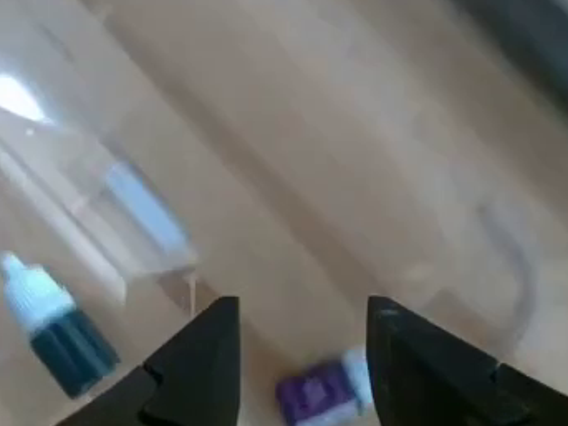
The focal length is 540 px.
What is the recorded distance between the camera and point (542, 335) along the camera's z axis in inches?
7.14

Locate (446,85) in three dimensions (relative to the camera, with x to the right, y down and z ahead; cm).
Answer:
(5.5, -4.4, 18.8)

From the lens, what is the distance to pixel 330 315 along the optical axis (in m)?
0.179

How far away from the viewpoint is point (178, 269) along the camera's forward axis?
178 mm

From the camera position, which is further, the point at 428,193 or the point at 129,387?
the point at 428,193

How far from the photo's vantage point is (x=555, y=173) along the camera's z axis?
0.187 m

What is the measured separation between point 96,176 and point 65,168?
1.1cm

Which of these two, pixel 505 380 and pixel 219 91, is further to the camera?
pixel 219 91

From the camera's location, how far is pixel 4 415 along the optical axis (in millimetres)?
172

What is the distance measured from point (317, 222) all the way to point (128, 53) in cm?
8.8

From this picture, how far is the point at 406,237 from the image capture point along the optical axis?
18.3cm

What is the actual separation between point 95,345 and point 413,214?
0.110 metres

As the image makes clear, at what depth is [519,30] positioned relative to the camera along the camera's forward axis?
0.189 meters

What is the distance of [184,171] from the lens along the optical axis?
0.181m

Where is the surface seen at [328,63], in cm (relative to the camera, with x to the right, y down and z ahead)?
(1.5, -5.1, 18.7)

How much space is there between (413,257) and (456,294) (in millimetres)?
19

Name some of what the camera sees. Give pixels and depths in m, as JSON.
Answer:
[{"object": "white-capped bottle", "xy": [50, 332], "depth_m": 0.153}, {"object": "purple bottle", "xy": [318, 395], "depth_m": 0.170}]
